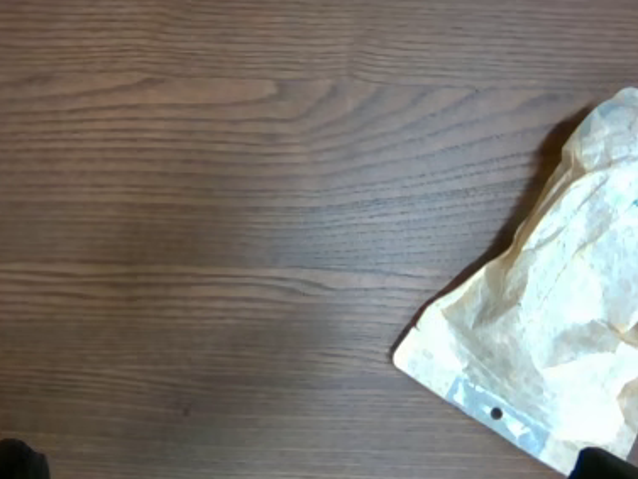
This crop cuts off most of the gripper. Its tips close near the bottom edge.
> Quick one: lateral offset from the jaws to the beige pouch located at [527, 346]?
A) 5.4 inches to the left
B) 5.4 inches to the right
B
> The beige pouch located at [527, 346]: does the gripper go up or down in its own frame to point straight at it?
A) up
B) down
B
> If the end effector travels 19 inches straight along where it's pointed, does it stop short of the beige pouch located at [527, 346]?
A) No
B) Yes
A
